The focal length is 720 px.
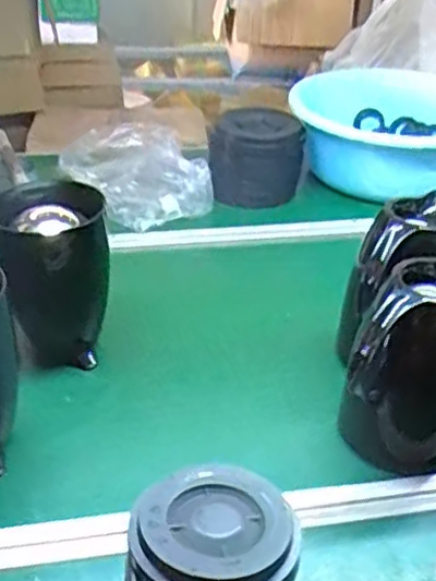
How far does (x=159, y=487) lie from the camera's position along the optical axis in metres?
0.53

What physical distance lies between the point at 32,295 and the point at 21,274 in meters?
0.03

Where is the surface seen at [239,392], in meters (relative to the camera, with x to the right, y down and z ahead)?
(0.025, 0.119, 0.832)

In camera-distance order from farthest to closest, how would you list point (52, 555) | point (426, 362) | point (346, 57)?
1. point (346, 57)
2. point (426, 362)
3. point (52, 555)

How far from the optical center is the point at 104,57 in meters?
1.96

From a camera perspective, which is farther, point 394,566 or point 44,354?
point 44,354

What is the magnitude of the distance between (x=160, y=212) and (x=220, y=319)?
27.1 cm

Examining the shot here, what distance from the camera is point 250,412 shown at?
800 millimetres

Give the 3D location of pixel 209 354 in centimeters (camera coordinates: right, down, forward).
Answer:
(-1.0, 8.1, 90.3)

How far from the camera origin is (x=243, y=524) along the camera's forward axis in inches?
20.33

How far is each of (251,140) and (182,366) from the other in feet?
1.57

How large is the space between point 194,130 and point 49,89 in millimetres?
392

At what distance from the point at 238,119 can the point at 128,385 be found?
53.2 centimetres

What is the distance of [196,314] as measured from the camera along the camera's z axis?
3.205ft

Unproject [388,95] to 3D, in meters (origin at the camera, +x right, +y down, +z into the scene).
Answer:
(0.330, -0.375, 1.433)

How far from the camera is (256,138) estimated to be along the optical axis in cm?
120.8

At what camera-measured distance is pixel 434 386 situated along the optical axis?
767mm

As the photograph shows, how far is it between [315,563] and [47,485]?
0.27 metres

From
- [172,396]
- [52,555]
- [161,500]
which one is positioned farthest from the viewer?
[172,396]

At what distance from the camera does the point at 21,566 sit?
63.1 cm

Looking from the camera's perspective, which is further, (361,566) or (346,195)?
(346,195)

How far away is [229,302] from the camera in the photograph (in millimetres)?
1001

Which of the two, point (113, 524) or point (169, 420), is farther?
point (169, 420)
